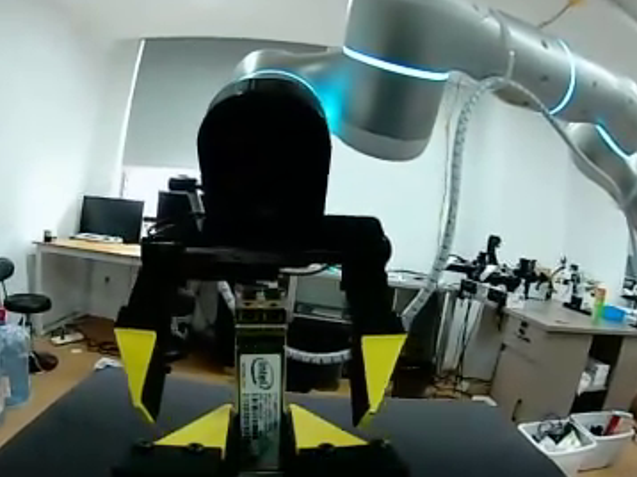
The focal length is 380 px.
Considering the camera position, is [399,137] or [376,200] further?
[376,200]

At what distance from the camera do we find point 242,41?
2848mm

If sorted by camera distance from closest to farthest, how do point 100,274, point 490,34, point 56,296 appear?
point 490,34 < point 56,296 < point 100,274

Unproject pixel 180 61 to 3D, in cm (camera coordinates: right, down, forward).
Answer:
(-112.9, -156.4, 282.9)

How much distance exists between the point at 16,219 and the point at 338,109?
2.577m

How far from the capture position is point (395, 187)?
3019 mm

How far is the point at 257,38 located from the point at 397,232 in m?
1.994

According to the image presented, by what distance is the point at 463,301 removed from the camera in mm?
2448

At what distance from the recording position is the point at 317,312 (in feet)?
8.582

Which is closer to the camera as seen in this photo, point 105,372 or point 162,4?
point 105,372

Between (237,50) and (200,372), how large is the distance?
2.557 metres

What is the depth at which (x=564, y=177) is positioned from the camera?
2.926 meters

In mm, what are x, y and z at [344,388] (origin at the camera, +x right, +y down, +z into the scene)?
(192, 981, 2327)

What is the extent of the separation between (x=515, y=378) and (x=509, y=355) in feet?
0.448

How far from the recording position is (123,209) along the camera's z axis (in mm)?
2772

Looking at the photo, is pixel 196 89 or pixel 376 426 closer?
pixel 376 426

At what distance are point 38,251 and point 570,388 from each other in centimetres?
350.9

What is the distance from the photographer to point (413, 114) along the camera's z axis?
299 mm

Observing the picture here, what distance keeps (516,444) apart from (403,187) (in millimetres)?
2705

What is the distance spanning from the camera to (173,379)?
1.734 feet

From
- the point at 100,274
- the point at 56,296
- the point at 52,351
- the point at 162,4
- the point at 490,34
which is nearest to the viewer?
the point at 490,34

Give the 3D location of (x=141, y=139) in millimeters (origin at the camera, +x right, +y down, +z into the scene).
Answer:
(-1470, -870, 2851)

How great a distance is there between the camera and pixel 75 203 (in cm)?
261.6
